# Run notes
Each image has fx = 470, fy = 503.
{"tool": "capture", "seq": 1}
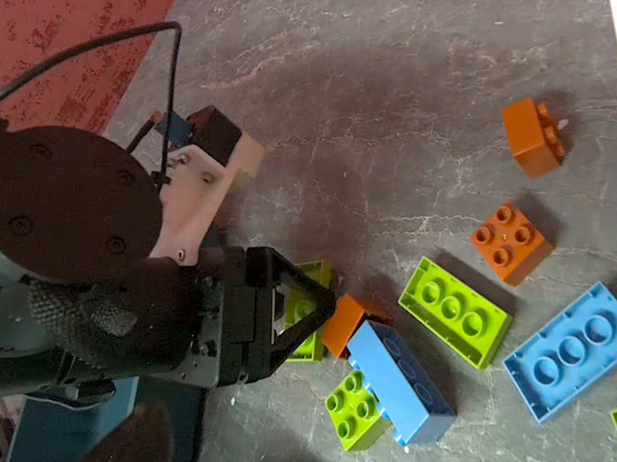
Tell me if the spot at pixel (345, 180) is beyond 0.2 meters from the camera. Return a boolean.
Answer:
true
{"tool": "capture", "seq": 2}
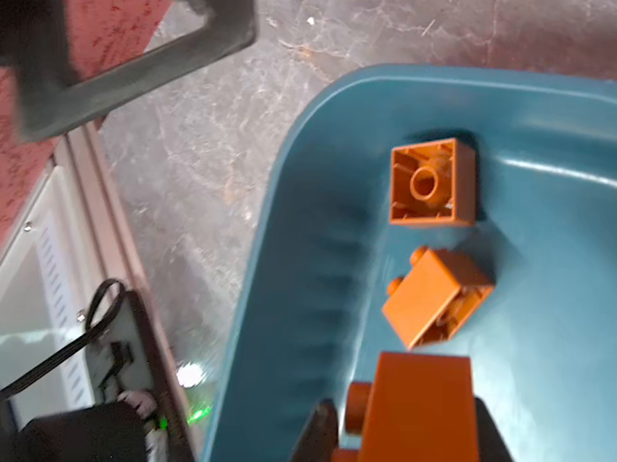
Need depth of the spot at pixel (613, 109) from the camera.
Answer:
approx. 0.108 meters
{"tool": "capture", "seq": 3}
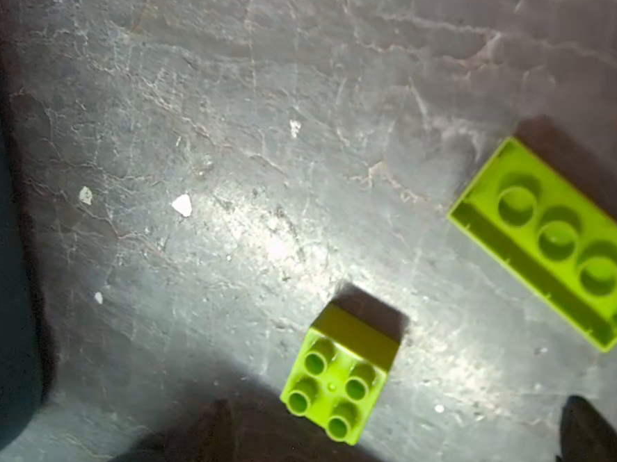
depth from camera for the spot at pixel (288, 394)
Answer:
approx. 0.180 meters
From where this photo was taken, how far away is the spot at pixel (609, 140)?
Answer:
approx. 0.132 meters
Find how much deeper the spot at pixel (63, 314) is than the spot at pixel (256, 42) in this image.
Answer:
approx. 0.073 meters
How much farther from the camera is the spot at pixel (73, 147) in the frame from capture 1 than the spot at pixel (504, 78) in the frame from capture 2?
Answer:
0.057 meters
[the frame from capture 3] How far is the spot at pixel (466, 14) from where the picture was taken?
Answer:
approx. 0.139 meters
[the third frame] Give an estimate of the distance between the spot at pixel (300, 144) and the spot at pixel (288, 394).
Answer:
approx. 0.085 meters
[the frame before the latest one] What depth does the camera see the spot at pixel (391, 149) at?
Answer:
approx. 0.205 meters
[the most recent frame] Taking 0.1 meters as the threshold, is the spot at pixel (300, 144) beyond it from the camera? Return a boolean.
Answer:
true
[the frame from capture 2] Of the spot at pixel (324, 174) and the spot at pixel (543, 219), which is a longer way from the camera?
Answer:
the spot at pixel (324, 174)
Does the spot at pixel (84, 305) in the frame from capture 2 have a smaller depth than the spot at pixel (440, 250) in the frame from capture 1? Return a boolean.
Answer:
false
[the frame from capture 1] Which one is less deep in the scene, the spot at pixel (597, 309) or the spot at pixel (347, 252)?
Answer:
the spot at pixel (597, 309)
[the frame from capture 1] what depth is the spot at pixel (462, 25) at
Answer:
approx. 0.333 meters
